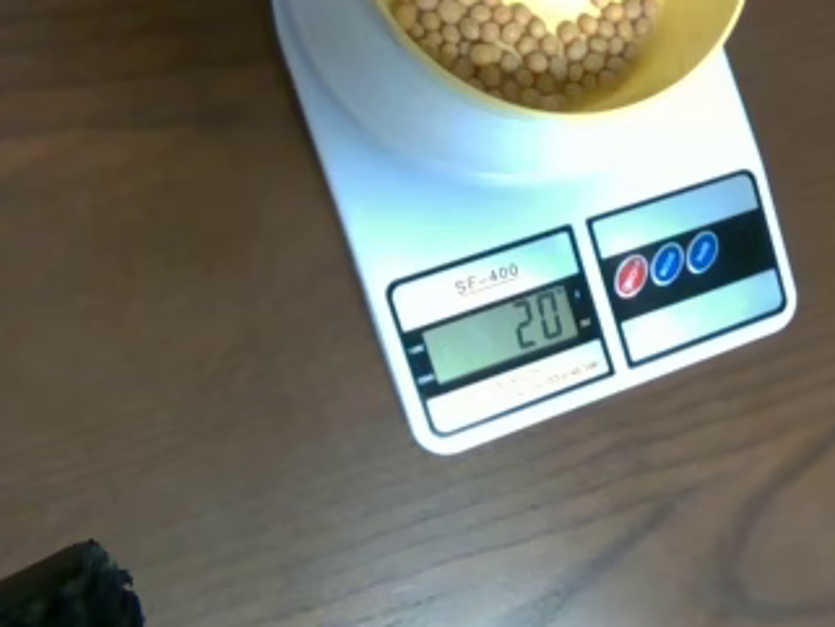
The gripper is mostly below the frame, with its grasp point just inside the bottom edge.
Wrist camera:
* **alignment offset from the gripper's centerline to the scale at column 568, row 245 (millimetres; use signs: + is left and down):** (-11, 38)
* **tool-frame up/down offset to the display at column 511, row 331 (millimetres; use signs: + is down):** 63
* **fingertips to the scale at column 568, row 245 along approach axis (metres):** 0.20
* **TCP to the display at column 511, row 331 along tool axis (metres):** 0.19
